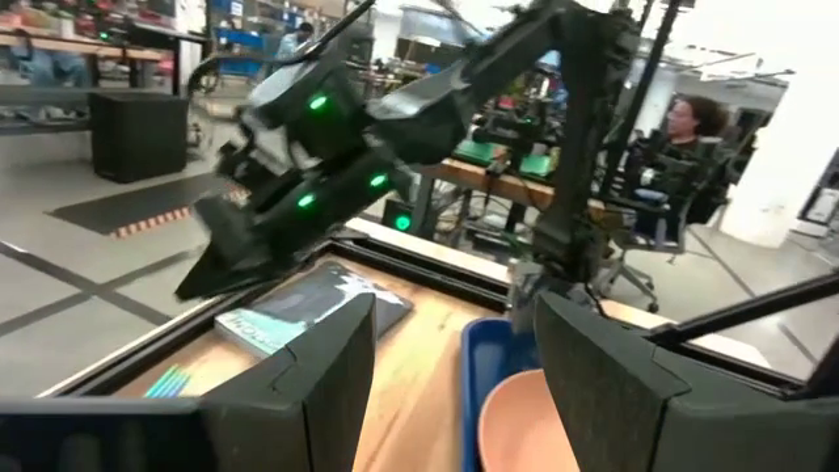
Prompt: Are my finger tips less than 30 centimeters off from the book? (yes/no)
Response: No.

